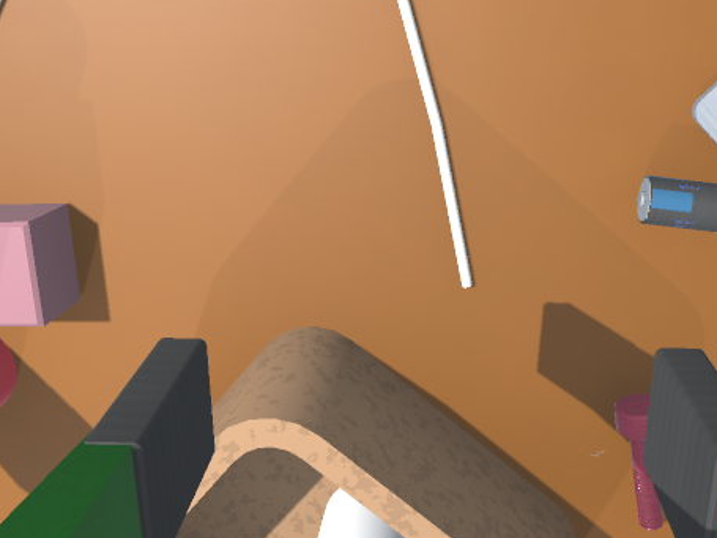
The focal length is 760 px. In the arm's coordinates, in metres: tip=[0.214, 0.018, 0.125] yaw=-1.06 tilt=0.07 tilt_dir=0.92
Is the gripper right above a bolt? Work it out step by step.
Bolt: at (634, 428)
Going straight down, the gripper lands at: (444, 208)
Gap right in the picture ~ 0.061 m
Gap up in the picture ~ -0.064 m
Picture right, in the arm's axes = (cos(yaw), sin(yaw)) = (cos(-1.06), sin(-1.06)) = (0.489, -0.872)
Picture up, in the arm's axes = (-sin(yaw), cos(yaw)) = (0.872, 0.489)
Move = gap right * picture right + gap up * picture up = 0.061 * (0.489, -0.872) + (-0.064) * (0.872, 0.489) = (-0.026, -0.084) m
Target = tip + move = (0.214, 0.018) + (-0.026, -0.084) = (0.188, -0.066) m
Length of the move = sqrt((-0.026)**2 + (-0.084)**2) = 0.088 m
Lined up (within 0.02 m)? 0.088 >= 0.02, so no
